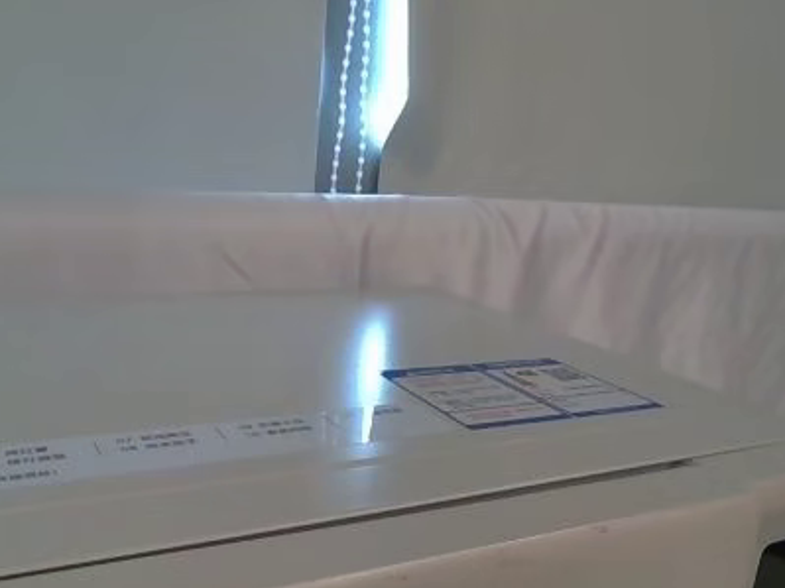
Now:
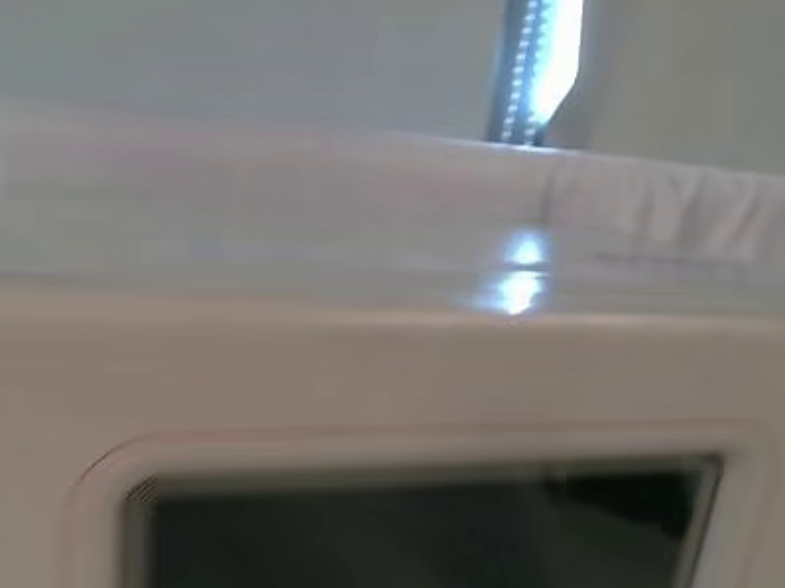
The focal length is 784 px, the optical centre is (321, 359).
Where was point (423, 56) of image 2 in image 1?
[236, 80]
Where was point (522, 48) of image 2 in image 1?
[344, 67]
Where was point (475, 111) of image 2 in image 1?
[302, 135]
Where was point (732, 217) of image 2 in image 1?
[577, 255]
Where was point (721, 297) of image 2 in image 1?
[517, 465]
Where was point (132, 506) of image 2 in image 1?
out of view
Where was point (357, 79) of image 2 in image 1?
[160, 110]
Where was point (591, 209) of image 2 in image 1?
[418, 262]
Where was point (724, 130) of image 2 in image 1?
[572, 145]
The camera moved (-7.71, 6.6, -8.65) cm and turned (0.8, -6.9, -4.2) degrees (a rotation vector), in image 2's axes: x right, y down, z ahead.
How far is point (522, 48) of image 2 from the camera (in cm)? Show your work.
Same point in image 1: (344, 67)
Lens distortion: small
Corrected for the turn = (344, 67) rotated by (-0.8, 6.9, 4.2) degrees = (460, 82)
Parallax in x = 460 - 522 = -62 px
Pixels from centre = 460 - 321 = 139 px
Depth = (focal length * move right - pixels from centre * move ahead) / parallax = (784 * (-7.71) - 139 * (-8.65)) / (-62) = (-6044.64 - (-1202.35)) / (-62) = -4842.29 / (-62) = 78.1 cm
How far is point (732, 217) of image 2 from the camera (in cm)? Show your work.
Same point in image 1: (577, 255)
Lens distortion: small
Corrected for the turn = (577, 255) rotated by (-0.8, 6.9, 4.2) degrees = (693, 285)
Parallax in y = 285 - 217 = 68 px
Pixels from centre = 285 - 359 = -74 px
Depth = (focal length * move down - pixels from centre * move ahead) / parallax = (784 * 6.6 - (-74) * (-8.65)) / 68 = (5174.4 - 640.1) / 68 = 4534.3 / 68 = 66.7 cm
